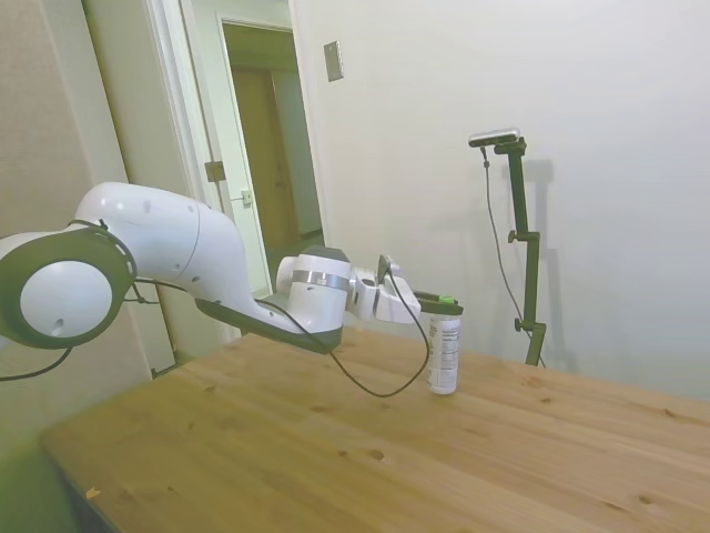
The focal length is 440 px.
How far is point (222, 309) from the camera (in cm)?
58.6
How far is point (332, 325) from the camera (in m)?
0.69
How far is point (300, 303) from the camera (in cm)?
69.6
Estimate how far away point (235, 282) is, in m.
0.58
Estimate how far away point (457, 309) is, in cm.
83.0
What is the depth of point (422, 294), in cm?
85.4
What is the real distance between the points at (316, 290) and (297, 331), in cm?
7.1
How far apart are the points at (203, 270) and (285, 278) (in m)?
0.23
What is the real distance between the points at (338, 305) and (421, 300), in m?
0.18
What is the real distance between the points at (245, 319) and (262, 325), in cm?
2.9
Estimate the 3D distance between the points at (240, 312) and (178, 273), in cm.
10.1
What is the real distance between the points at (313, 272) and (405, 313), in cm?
17.4
